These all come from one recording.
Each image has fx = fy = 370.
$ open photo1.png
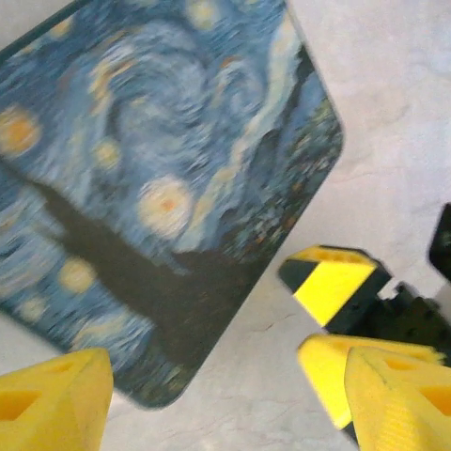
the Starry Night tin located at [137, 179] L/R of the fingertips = left
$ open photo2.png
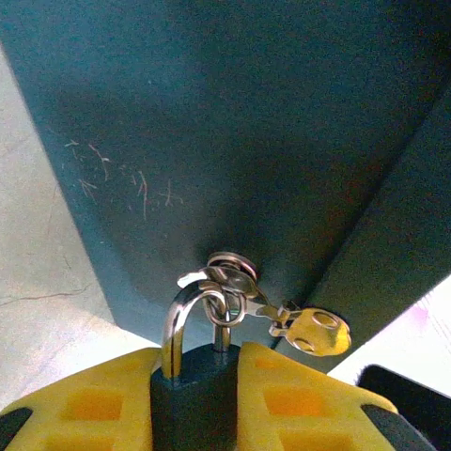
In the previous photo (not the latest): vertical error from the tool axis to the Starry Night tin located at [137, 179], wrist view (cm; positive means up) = +3.0
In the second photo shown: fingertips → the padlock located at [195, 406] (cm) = 2.3
